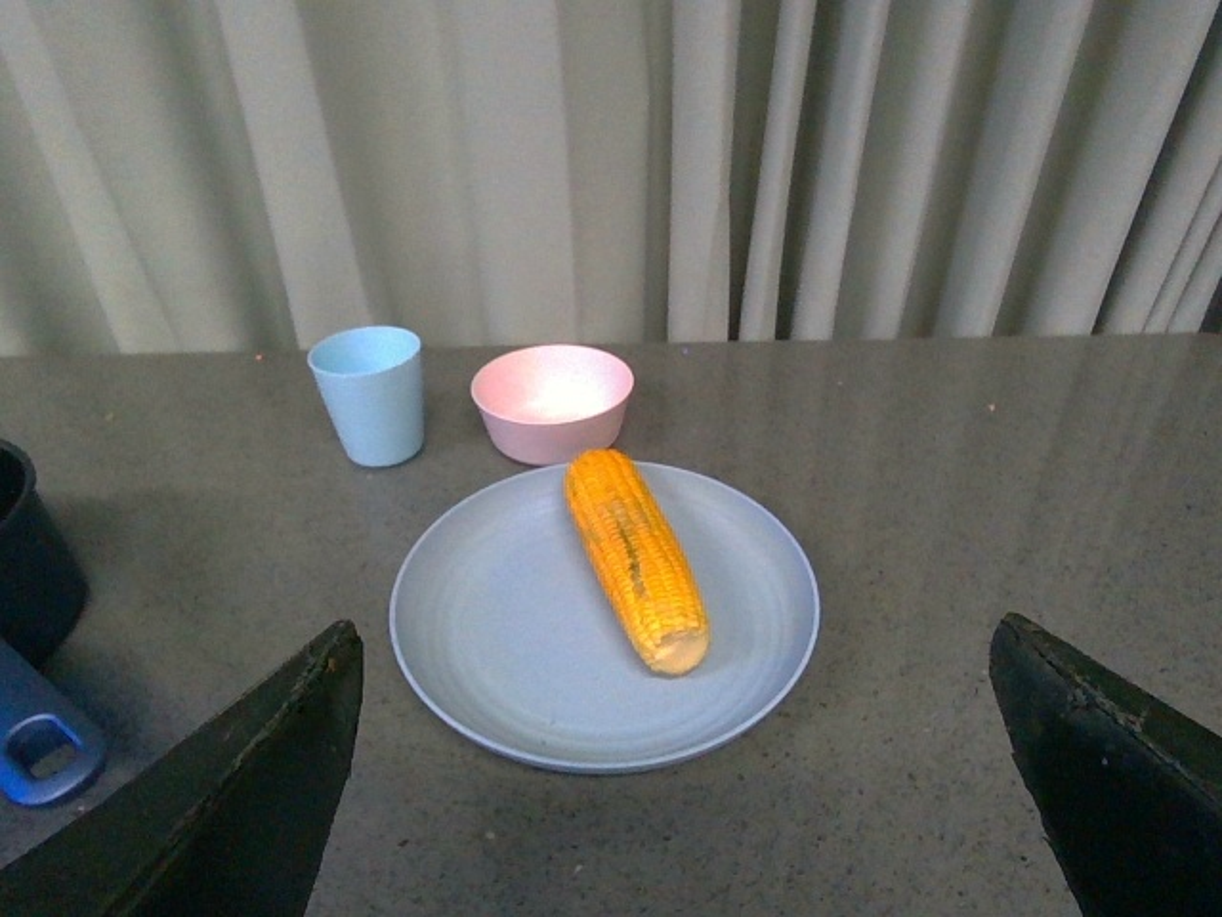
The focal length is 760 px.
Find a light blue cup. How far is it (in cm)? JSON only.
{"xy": [371, 409], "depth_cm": 51.1}
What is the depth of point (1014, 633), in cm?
9.5
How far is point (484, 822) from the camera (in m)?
0.321
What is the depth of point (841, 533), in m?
0.477
